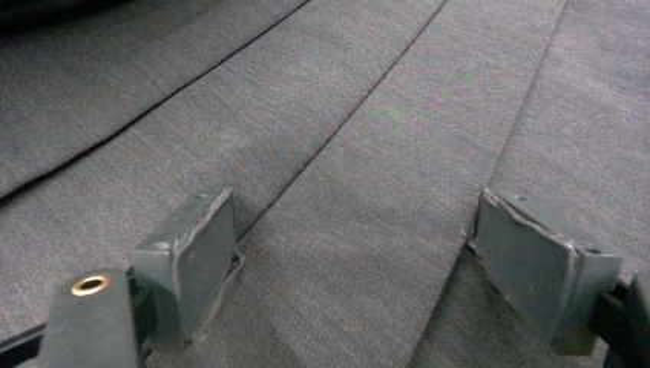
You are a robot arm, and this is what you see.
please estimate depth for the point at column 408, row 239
3.4 inches.
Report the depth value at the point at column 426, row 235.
3.4 inches.
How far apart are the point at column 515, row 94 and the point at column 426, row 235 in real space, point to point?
2.5 inches.
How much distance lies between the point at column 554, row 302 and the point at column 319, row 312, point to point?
1.9 inches.
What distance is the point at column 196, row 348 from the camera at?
3.0 inches.
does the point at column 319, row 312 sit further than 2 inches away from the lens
Yep.
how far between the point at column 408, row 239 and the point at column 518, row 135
2.1 inches.
